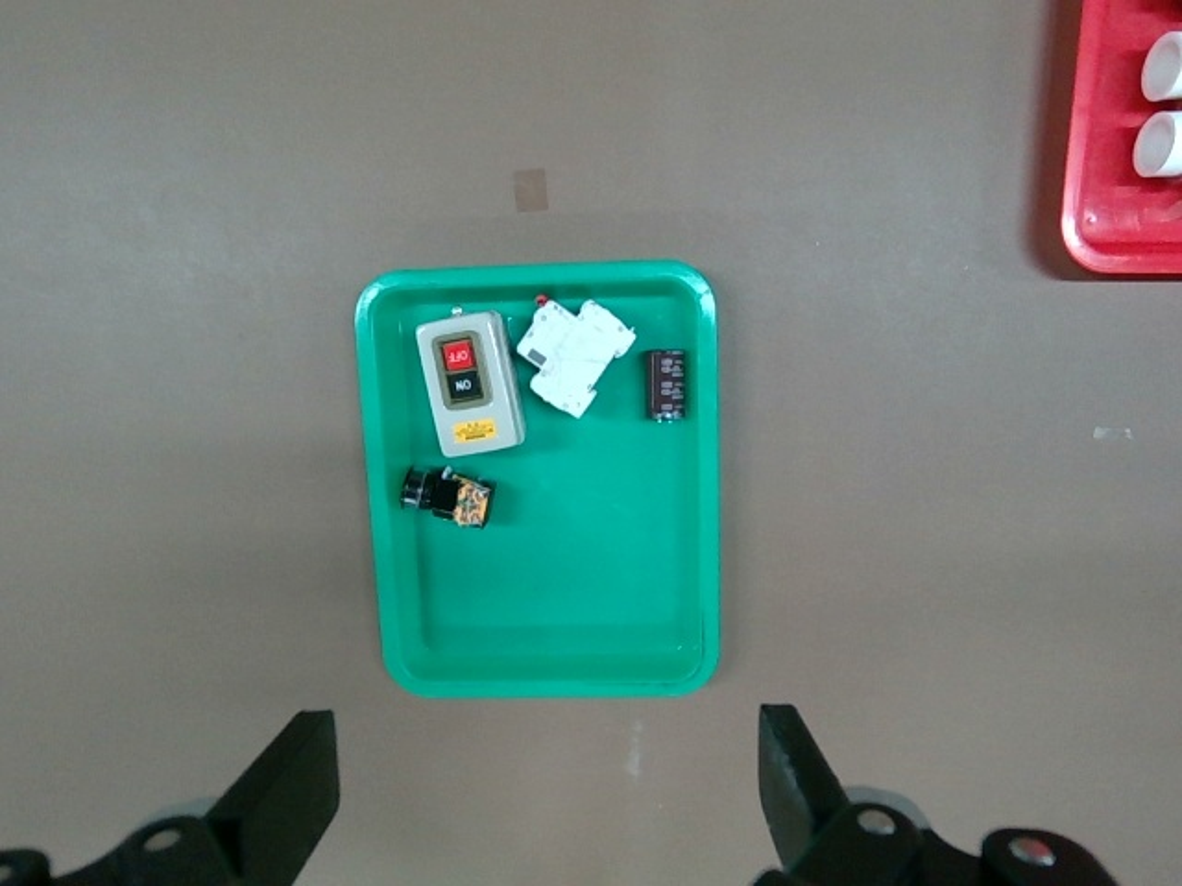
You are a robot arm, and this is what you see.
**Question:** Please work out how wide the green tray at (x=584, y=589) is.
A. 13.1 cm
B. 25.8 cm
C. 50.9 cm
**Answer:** B.

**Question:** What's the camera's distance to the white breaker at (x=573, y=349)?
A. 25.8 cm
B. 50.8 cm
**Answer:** B.

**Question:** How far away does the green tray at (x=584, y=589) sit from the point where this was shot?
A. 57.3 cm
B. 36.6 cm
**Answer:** A.

